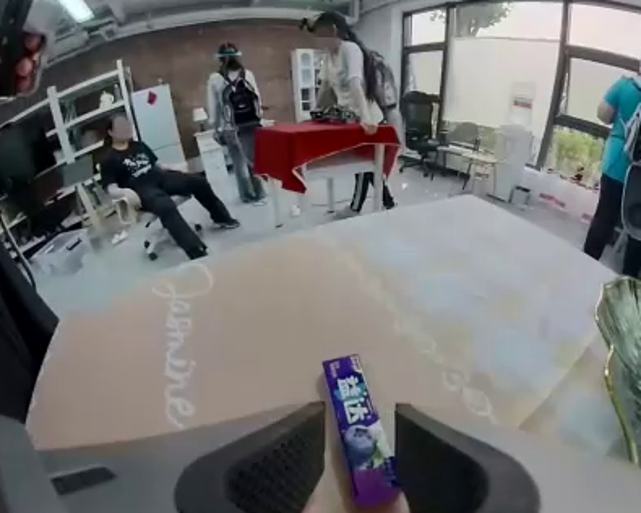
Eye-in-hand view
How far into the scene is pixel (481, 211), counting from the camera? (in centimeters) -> It's 32.0 cm away.
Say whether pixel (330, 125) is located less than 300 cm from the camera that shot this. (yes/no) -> Yes.
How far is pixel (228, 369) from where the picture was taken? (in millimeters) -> It's 148 mm away.
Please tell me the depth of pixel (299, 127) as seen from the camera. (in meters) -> That's 1.284 m.
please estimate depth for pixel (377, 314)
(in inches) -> Approximately 6.8 in.
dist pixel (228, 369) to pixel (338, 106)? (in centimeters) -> The distance is about 169.6 cm.
